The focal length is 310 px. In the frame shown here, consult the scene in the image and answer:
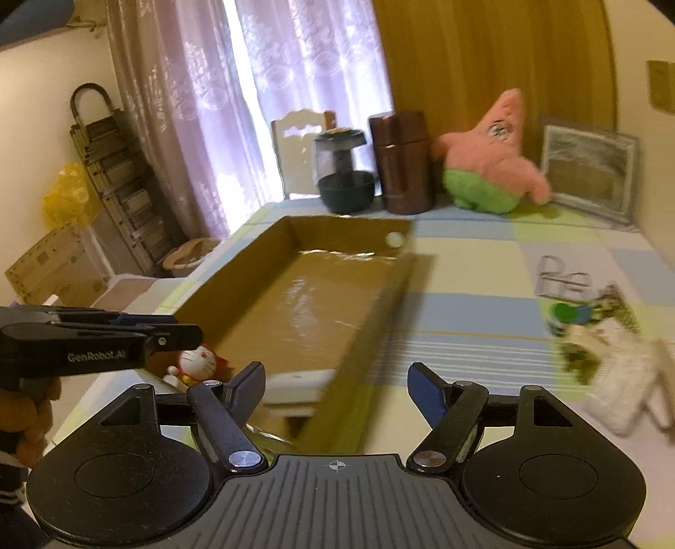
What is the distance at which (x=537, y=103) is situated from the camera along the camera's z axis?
448mm

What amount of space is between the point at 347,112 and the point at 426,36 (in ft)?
3.27

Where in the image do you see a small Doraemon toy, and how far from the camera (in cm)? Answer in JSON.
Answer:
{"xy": [196, 365], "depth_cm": 29.5}

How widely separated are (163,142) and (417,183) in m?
1.88

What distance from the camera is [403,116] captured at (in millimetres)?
490

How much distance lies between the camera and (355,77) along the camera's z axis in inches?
48.51

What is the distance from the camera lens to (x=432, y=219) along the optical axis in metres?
0.55

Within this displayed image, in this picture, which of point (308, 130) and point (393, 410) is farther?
point (308, 130)

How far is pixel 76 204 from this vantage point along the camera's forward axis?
1290mm

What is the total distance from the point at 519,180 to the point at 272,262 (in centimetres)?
43.8

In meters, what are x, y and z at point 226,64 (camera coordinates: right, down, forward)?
(-0.575, -1.187, 1.261)

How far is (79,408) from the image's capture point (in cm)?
30.7

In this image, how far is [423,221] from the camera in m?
0.55

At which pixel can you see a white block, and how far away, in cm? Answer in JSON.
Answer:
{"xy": [295, 391], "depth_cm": 23.8}

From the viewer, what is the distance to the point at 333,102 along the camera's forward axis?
1325 mm

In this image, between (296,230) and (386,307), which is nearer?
(386,307)

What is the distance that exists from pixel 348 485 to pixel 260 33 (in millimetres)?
1762

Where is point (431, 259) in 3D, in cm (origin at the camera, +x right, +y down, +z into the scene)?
(13.9, -4.8, 44.6)

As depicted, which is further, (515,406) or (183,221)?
(183,221)
